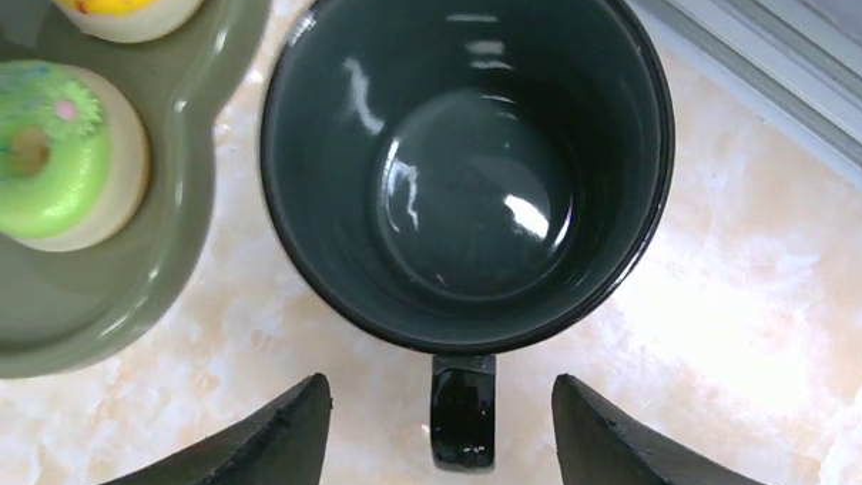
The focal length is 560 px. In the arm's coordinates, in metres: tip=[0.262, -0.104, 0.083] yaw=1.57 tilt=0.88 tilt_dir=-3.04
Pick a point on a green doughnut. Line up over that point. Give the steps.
Green doughnut: at (46, 200)
Going straight down, the gripper lands at: (441, 387)
Offset right in the image ≈ -0.145 m
Offset up in the image ≈ 0.059 m
Image right, in the arm's axes = (cos(yaw), sin(yaw)) = (cos(1.57), sin(1.57)) = (0.001, 1.000)
Image up, in the arm's axes = (-sin(yaw), cos(yaw)) = (-1.000, 0.001)
Move = offset right * image right + offset up * image up = -0.145 * (0.001, 1.000) + 0.059 * (-1.000, 0.001) = (-0.059, -0.145) m
Goal = tip + move = (0.262, -0.104) + (-0.059, -0.145) = (0.203, -0.249) m
Distance to move = sqrt((-0.059)^2 + (-0.145)^2) = 0.157 m
Lined up already (within 0.02 m)? 0.157 >= 0.02, so no
